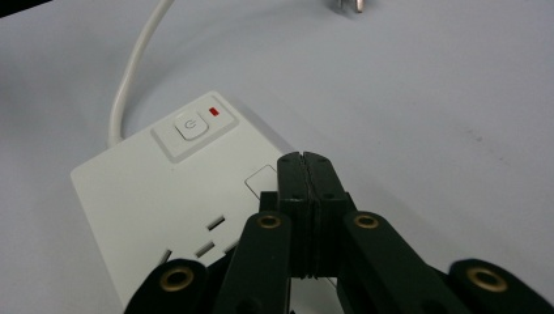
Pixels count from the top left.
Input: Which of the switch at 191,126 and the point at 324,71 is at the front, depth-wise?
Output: The switch at 191,126.
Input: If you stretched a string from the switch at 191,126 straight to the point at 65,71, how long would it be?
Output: 0.157m.
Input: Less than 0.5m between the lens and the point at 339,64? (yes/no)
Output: Yes.
